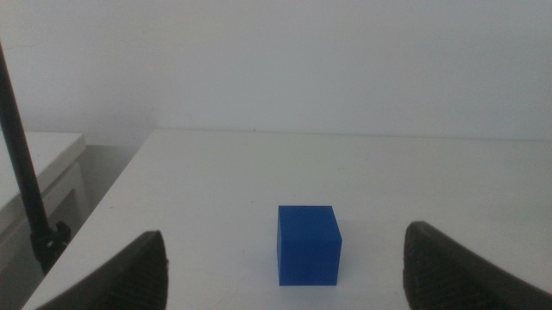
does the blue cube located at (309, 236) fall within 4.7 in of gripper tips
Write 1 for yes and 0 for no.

0

